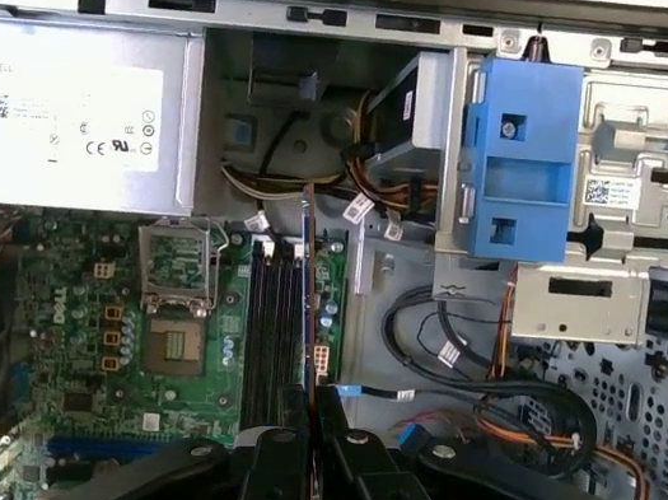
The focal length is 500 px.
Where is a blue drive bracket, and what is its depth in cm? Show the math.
Position in the image: (522, 158)
Opposite edges: (509, 260), (525, 60)
Size in pixels = √((525 − 509)² + (260 − 60)²) = 201 px
Actual size ≈ 8.2 cm
Depth = focal length × actual size / size in pixels = 500 × 8.2 / 201 = 20.4 cm
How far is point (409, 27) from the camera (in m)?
0.205
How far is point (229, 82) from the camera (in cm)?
35.9
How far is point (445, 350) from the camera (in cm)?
37.3
